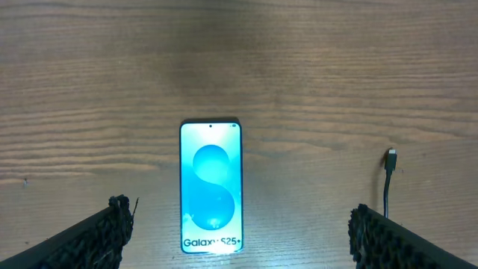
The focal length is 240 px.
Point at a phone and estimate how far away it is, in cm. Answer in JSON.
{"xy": [210, 135], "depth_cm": 29.3}
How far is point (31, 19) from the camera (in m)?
0.293
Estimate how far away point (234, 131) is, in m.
0.294
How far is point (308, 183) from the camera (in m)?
0.308
